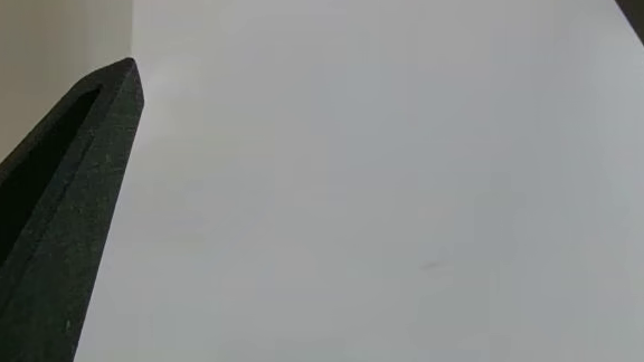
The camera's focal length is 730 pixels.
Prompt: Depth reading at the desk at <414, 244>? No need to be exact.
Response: ~36 cm

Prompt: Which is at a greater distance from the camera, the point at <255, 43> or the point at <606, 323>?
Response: the point at <255, 43>

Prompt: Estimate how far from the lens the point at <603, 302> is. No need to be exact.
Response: ~35 cm

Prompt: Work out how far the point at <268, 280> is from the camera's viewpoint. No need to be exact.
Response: ~33 cm

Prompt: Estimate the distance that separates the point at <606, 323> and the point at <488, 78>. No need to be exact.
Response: ~19 cm

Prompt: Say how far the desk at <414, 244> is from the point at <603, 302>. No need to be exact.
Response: ~9 cm

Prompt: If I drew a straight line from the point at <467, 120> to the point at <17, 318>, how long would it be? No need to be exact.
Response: ~39 cm

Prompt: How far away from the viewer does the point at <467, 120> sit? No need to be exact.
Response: ~44 cm

